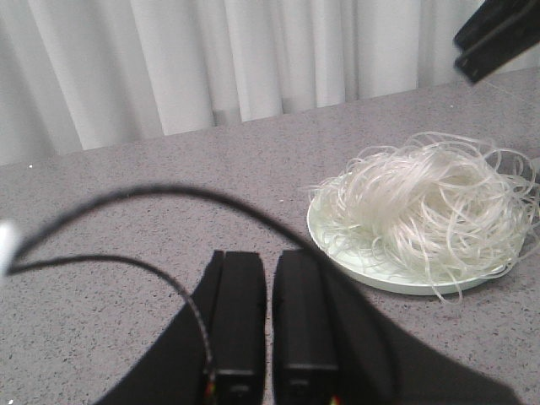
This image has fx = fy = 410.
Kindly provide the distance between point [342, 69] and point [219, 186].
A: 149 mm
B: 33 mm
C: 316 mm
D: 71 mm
C: 316 mm
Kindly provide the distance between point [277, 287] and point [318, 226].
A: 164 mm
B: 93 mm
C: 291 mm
C: 291 mm
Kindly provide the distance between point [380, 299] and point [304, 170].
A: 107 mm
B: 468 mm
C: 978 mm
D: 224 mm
D: 224 mm
